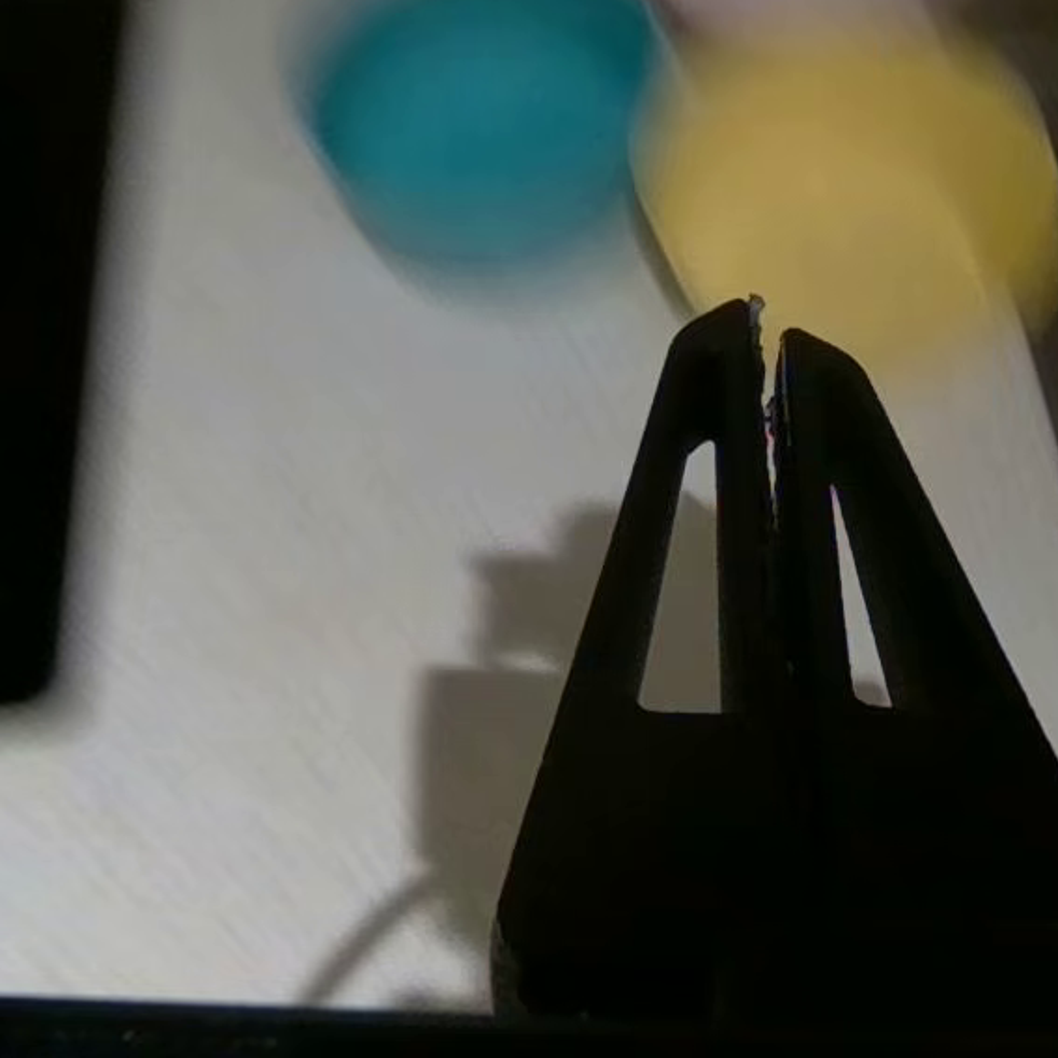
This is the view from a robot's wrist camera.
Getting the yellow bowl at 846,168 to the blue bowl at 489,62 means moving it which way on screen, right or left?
Left

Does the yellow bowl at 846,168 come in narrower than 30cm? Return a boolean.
True

